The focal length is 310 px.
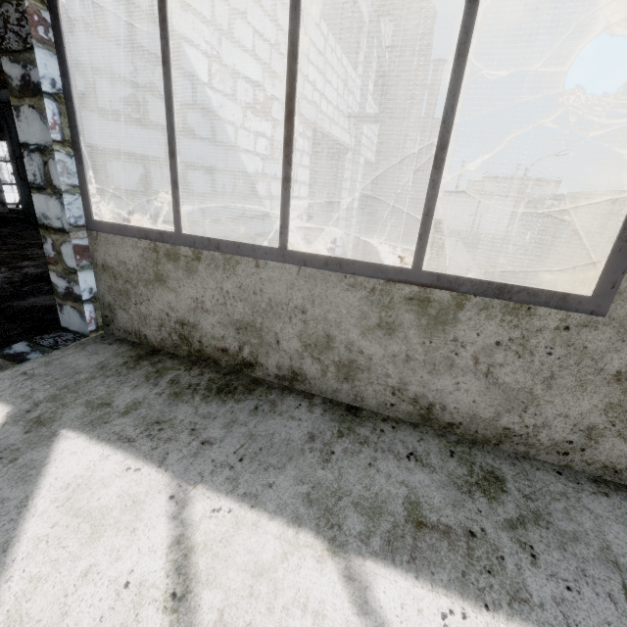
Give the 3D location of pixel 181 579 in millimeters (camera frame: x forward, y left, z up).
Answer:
(998, 419, -847)

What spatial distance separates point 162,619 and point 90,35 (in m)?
3.01

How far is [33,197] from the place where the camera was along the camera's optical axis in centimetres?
211

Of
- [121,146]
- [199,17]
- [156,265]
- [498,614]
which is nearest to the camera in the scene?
[498,614]

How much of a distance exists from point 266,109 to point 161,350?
3393mm

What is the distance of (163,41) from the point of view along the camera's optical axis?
159 centimetres

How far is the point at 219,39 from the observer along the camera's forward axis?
302 centimetres

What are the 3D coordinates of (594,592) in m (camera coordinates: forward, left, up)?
(1.06, -0.95, -0.95)

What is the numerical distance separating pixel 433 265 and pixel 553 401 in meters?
31.5

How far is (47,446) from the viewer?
1.43 meters

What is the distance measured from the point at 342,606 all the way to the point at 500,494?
0.86 meters

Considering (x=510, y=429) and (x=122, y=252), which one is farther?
(x=122, y=252)

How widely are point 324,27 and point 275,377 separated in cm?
596

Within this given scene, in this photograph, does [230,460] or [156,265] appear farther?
[156,265]

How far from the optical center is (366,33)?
7273mm

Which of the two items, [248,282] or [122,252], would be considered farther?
[122,252]

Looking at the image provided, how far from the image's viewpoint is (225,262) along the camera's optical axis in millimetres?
1884

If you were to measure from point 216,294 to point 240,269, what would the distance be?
0.26 meters

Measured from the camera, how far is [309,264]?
1701 millimetres

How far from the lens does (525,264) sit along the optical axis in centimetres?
3638

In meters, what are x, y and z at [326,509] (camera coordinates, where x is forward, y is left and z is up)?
(1.26, -0.05, -0.79)

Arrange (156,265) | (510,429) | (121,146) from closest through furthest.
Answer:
(510,429), (156,265), (121,146)

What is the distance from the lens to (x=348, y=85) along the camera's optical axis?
22.2 feet
